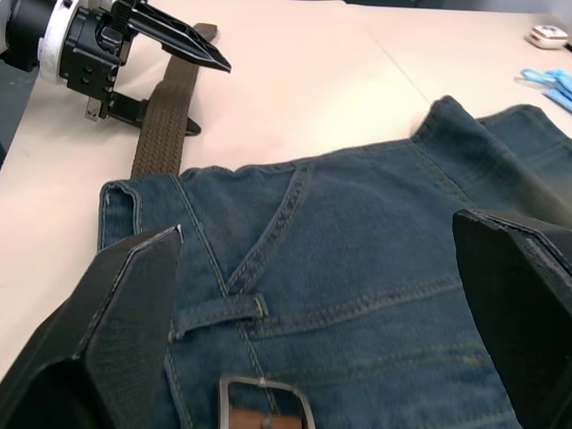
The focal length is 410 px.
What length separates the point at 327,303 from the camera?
250 millimetres

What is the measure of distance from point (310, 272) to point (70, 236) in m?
0.17

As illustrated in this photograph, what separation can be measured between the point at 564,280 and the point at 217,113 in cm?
36.1

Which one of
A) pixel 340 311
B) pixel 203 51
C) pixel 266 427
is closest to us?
pixel 266 427

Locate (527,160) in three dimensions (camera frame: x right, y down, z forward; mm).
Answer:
(239, -54, 397)

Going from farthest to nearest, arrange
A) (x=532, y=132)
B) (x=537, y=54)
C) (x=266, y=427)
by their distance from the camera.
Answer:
(x=537, y=54) > (x=532, y=132) > (x=266, y=427)

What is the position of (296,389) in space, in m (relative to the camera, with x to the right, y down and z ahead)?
(0.005, 0.089, 0.207)

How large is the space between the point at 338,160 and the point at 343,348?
171 mm

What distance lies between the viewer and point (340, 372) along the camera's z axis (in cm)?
21.8

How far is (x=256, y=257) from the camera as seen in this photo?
266 mm

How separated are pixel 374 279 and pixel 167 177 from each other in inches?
6.30

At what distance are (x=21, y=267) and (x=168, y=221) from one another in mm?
95

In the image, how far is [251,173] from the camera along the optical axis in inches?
12.68

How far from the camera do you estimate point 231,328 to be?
0.23 meters

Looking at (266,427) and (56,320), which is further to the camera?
(266,427)

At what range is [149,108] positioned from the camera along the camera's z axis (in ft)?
1.14

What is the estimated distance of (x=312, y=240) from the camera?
0.29 meters

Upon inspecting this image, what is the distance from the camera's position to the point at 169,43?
304mm

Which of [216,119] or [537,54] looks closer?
[216,119]

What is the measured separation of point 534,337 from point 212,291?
198 mm

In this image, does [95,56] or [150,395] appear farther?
[95,56]

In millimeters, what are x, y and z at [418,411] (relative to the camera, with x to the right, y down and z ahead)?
(67, 100, 204)

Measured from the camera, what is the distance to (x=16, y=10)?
11.13 inches
